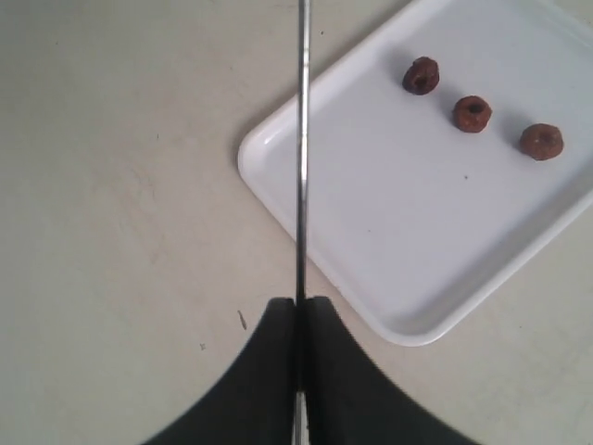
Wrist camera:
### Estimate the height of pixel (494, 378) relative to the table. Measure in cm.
0.0

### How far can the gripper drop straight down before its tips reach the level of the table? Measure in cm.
18.9

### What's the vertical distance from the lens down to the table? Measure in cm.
31.2

